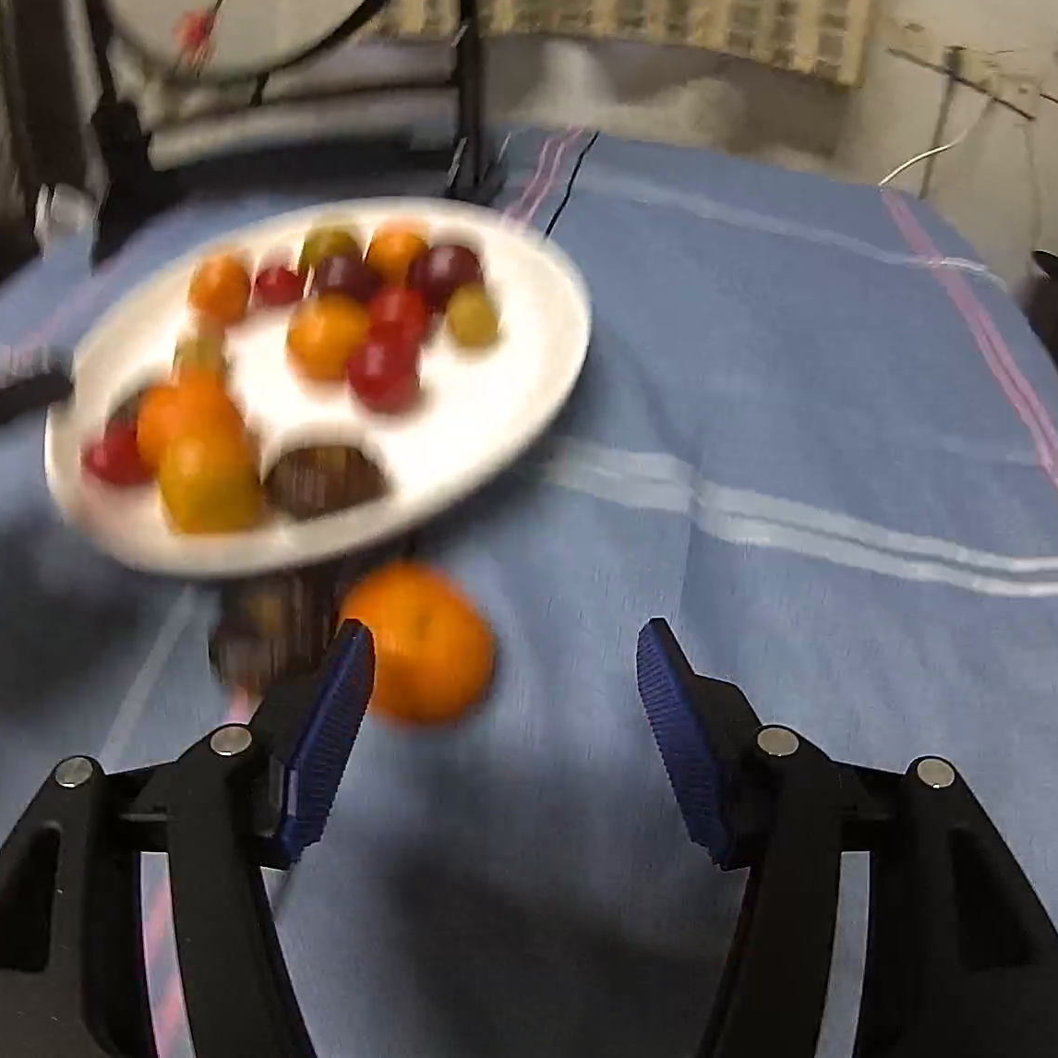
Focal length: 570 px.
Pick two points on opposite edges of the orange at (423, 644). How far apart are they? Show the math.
Real size ~ 4.8 cm
Edge pixels: (397, 561), (448, 723)
Size in pixels = sqrt((448 - 397)**2 + (723 - 561)**2) = 170 px
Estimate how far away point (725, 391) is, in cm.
24.7
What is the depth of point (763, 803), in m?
0.07
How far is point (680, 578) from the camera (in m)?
0.18
